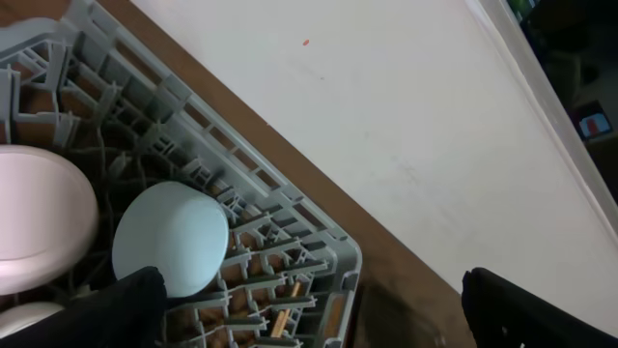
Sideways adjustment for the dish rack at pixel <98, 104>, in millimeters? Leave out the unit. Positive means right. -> -235
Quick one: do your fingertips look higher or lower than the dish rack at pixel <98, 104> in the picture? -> lower
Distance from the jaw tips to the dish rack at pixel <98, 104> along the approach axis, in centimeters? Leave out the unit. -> 27.0
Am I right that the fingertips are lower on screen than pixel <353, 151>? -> yes
